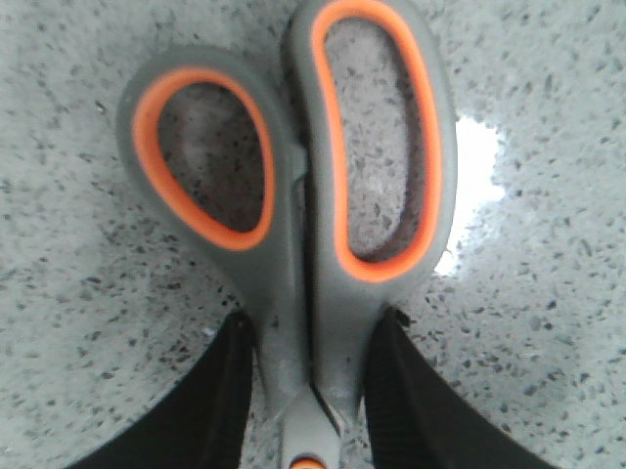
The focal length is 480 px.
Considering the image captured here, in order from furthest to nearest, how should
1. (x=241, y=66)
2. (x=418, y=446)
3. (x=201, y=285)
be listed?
(x=201, y=285), (x=241, y=66), (x=418, y=446)

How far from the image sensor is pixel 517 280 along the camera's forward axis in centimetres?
12.4

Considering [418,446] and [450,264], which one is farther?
[450,264]

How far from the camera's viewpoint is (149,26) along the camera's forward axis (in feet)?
0.39

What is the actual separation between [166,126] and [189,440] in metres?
0.08

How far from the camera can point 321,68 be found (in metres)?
0.11

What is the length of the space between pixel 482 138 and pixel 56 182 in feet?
0.36

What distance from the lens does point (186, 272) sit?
0.13m

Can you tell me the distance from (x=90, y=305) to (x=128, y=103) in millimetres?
56

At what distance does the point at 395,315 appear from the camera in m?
0.12

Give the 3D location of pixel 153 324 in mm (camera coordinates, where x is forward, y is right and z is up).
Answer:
(130, -43, -29)

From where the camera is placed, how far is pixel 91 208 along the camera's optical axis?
0.416 ft

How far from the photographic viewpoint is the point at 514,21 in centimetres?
11.6

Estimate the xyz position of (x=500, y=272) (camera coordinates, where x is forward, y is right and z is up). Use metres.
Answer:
(0.123, 0.048, -0.015)

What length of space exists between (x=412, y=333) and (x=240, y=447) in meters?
0.06

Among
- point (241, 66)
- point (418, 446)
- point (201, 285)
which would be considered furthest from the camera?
point (201, 285)

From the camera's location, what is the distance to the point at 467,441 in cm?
6.8

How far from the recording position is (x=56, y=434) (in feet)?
0.45

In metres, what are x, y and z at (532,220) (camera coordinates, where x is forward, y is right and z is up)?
(0.121, 0.055, -0.001)

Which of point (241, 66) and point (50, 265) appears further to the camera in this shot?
point (50, 265)

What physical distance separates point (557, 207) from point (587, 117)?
0.02 meters

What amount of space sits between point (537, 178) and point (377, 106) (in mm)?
44

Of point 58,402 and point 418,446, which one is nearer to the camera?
point 418,446
